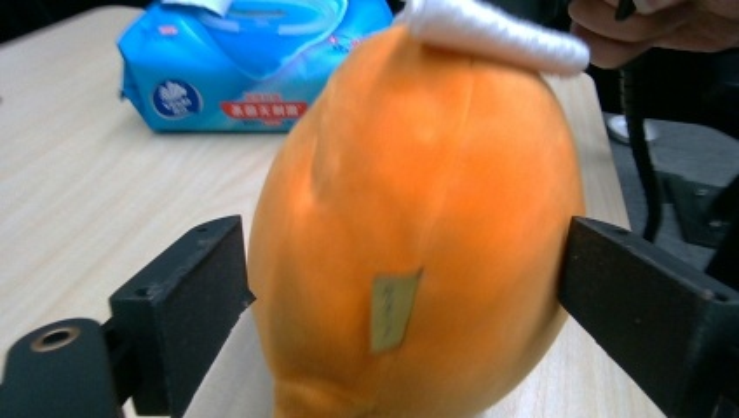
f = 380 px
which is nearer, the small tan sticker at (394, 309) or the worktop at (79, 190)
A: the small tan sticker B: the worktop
A: the small tan sticker
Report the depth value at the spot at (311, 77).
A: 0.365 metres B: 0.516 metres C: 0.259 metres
C: 0.259 metres
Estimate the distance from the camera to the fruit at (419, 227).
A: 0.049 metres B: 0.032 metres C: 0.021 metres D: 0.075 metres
D: 0.075 metres
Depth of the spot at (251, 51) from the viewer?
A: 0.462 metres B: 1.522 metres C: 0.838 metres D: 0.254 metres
D: 0.254 metres
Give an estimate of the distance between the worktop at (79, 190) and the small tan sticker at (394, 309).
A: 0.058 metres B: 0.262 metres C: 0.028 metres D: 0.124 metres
B: 0.262 metres
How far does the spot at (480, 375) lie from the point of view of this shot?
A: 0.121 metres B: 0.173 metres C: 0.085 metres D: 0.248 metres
C: 0.085 metres
